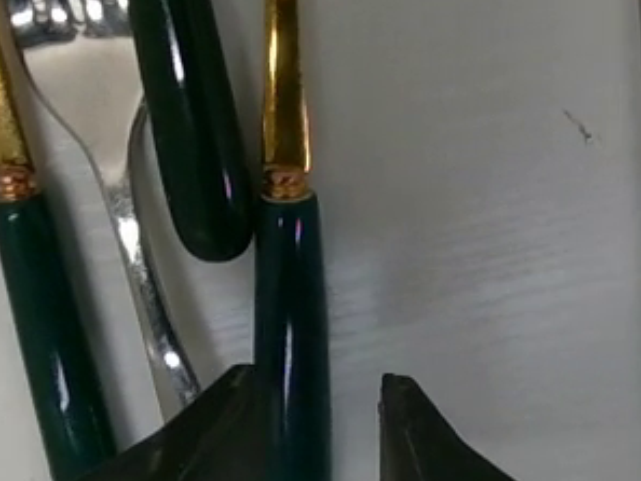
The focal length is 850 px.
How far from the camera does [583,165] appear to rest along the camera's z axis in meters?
0.144

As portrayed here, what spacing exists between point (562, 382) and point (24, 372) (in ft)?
0.344

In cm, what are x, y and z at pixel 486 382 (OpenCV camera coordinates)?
(3.3, 2.8, 16.4)

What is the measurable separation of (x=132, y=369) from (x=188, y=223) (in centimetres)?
3.9

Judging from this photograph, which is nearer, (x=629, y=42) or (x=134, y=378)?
(x=629, y=42)

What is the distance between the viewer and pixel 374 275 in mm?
154

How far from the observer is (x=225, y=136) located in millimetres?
136

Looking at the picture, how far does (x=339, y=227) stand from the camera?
0.150 metres

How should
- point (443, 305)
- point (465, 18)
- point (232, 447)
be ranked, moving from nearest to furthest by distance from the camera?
point (232, 447) < point (465, 18) < point (443, 305)

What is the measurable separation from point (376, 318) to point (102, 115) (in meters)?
0.060

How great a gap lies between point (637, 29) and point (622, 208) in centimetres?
3.1

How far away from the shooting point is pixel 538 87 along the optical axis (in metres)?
0.138

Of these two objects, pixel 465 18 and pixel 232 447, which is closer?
pixel 232 447

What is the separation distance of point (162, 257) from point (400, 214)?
0.043m

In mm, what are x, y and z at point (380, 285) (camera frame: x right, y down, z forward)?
(11, 8, 155)

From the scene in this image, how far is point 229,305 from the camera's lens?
0.157m

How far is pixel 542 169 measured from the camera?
0.473ft

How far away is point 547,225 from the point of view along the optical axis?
14.9 centimetres

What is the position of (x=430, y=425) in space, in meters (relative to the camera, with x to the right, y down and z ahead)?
(0.015, 0.025, 0.112)

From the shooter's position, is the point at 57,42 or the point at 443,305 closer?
the point at 57,42

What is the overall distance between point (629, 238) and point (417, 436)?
0.065 meters

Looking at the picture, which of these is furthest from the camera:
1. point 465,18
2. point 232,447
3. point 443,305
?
point 443,305

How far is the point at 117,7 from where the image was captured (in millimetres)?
134
